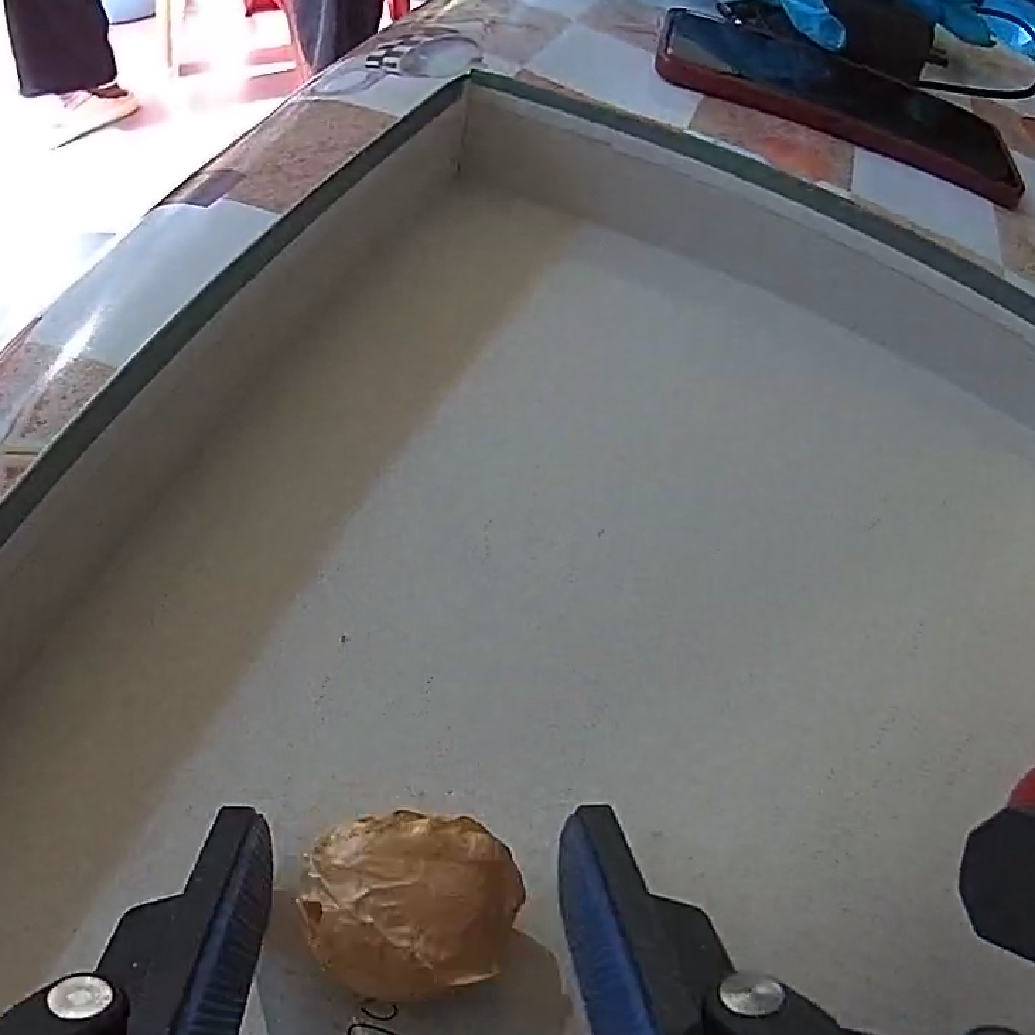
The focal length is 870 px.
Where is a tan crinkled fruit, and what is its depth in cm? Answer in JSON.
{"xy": [413, 898], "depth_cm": 10.9}
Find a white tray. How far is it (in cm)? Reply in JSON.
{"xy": [788, 208], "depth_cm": 19.3}
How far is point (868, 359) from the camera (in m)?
0.200
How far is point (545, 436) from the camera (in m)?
0.179
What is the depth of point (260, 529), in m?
0.164
